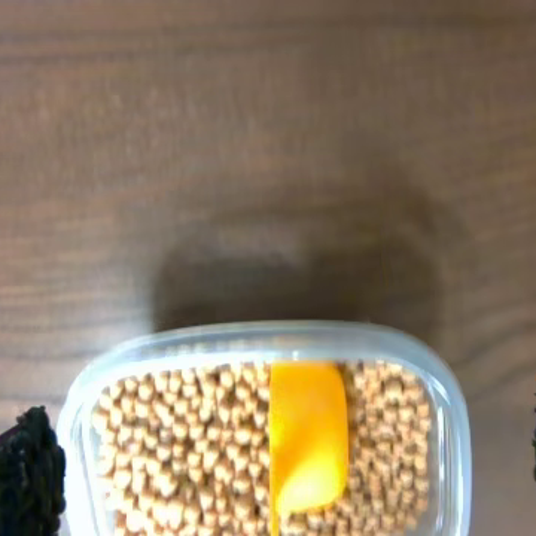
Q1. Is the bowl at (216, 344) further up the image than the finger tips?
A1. yes

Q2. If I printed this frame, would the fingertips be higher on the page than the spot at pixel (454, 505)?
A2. yes

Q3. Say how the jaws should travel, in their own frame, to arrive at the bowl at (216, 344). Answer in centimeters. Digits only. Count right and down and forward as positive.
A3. (-2.4, 3.1, 8.0)

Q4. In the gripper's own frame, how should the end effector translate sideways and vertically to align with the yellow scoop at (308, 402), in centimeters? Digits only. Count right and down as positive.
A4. (1.1, 5.5)

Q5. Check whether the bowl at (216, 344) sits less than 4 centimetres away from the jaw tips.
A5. no

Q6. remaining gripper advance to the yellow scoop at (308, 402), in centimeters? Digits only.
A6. 7.6

